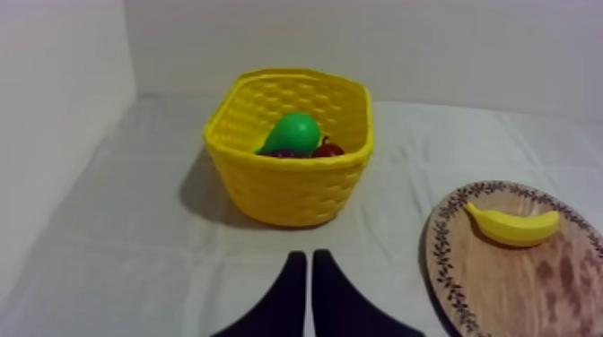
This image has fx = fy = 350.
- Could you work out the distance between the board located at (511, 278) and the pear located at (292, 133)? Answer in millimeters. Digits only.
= 330
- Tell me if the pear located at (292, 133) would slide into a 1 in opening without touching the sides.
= Nope
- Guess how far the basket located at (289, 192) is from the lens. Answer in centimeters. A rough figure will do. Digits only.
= 35
